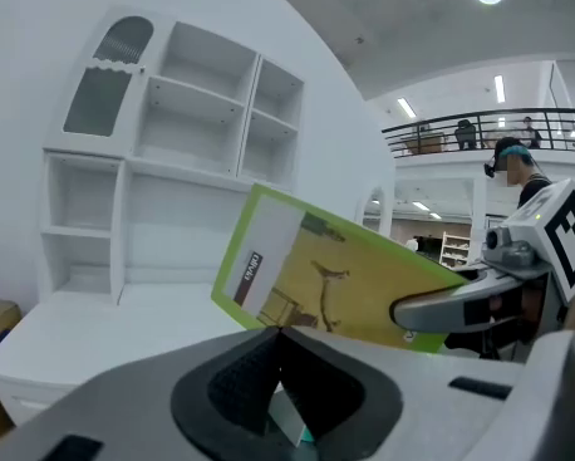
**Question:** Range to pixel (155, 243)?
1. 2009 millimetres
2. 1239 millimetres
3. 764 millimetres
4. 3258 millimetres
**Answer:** 3

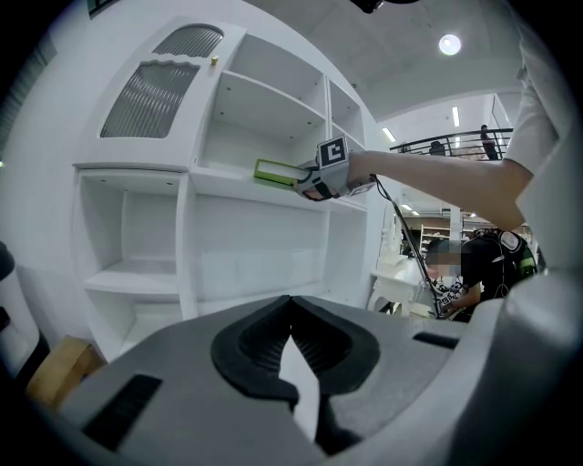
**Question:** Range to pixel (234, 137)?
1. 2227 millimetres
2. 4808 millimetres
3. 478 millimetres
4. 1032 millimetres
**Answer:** 3

